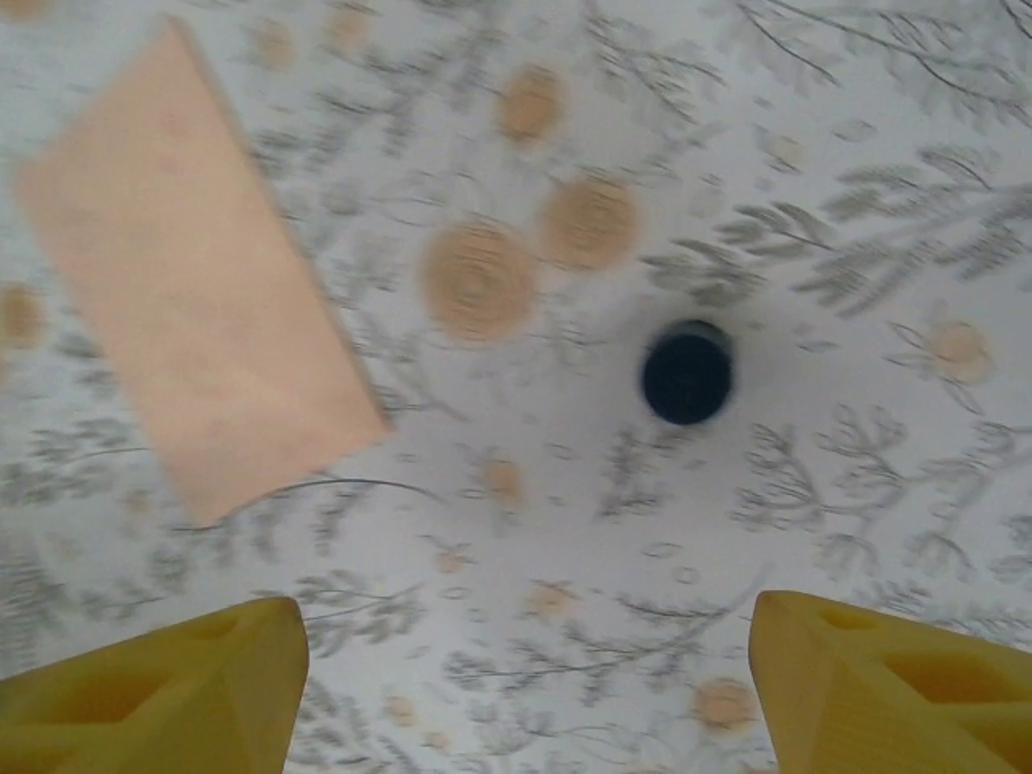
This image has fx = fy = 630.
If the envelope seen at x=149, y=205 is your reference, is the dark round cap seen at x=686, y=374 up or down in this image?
Down

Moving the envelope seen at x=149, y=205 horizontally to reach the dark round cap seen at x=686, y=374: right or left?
Right

